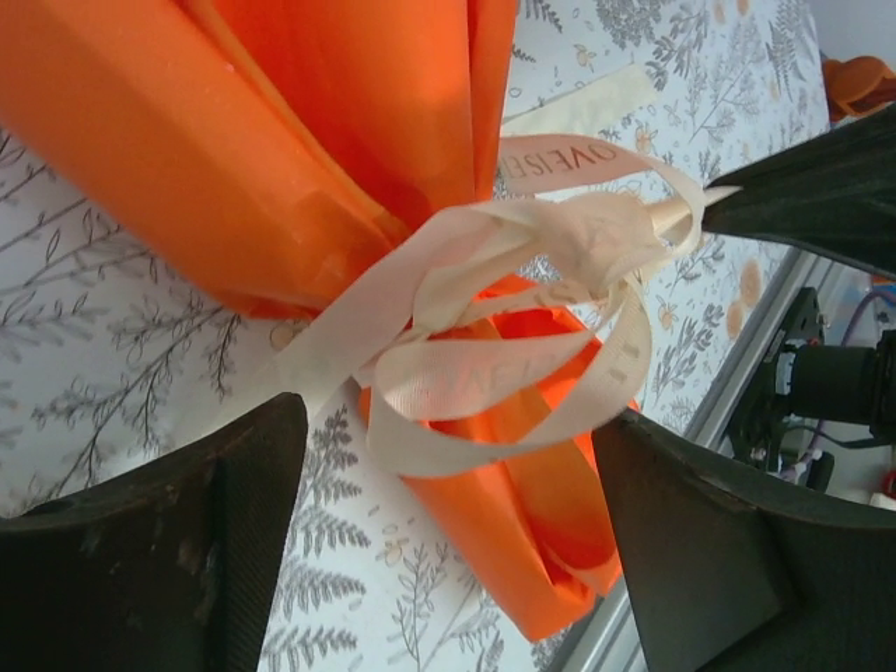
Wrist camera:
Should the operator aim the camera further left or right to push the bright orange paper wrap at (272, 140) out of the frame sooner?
Right.
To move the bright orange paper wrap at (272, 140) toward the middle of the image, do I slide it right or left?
Right.
